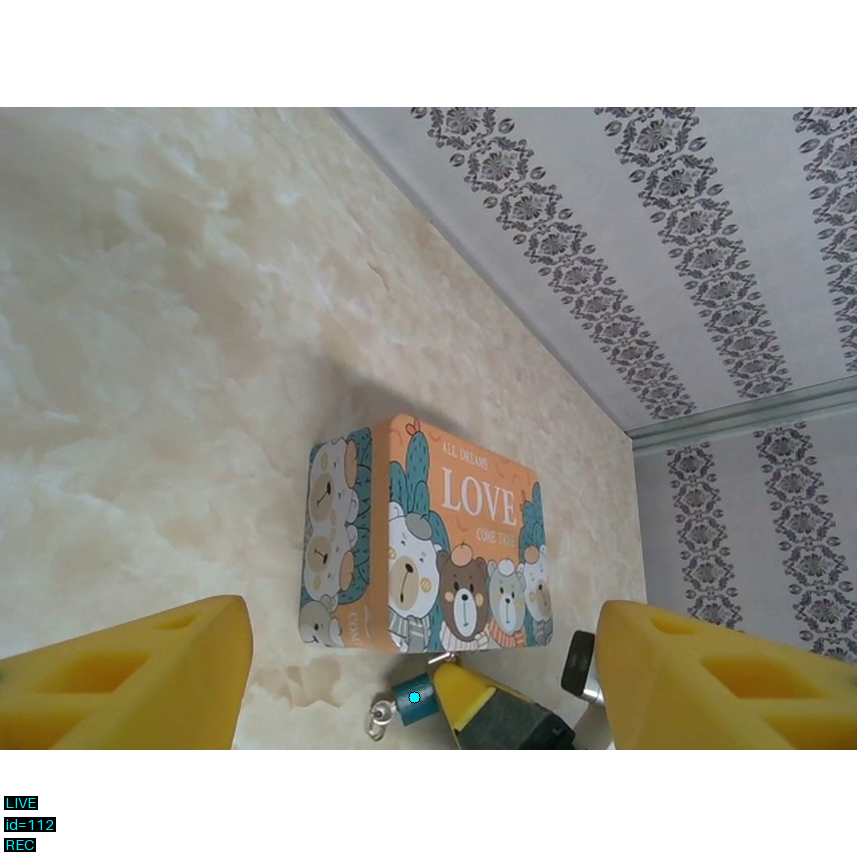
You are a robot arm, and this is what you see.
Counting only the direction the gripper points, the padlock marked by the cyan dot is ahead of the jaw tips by 16cm.
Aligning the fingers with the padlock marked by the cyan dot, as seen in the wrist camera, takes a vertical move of 22cm down.
